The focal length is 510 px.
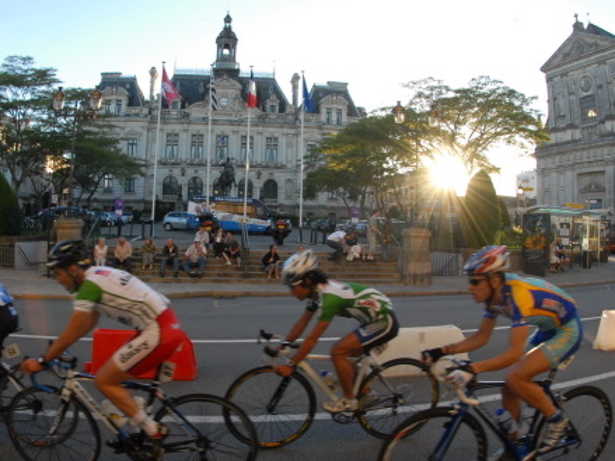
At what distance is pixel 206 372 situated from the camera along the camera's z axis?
22.8ft

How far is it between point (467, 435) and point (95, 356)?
4.52 meters

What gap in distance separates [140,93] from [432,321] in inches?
2669

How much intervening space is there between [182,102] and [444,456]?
6997cm

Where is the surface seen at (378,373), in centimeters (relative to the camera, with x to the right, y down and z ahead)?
(65, 133, 482)

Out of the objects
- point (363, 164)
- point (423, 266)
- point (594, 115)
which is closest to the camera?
point (423, 266)

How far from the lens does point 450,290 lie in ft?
60.1

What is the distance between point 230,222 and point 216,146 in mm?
37083

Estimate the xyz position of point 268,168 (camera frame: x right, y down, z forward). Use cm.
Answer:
(-557, -843, 6965)

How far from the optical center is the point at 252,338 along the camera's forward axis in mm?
9300

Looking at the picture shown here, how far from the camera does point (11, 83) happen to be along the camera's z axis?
3005 centimetres

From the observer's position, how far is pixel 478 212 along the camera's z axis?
81.2 feet

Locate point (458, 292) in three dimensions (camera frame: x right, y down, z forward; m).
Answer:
(5.20, 2.15, 18.27)

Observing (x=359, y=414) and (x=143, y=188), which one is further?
(x=143, y=188)

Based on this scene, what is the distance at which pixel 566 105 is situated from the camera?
6580cm

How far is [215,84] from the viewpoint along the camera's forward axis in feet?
220

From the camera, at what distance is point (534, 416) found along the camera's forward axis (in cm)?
400

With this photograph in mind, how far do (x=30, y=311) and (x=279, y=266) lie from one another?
29.4 feet

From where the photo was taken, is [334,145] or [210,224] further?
[334,145]

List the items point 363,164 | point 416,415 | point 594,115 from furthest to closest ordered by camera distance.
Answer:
1. point 594,115
2. point 363,164
3. point 416,415

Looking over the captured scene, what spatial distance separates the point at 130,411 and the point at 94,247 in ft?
53.7

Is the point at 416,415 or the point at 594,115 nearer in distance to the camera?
the point at 416,415

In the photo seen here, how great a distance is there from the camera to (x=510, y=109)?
100 ft
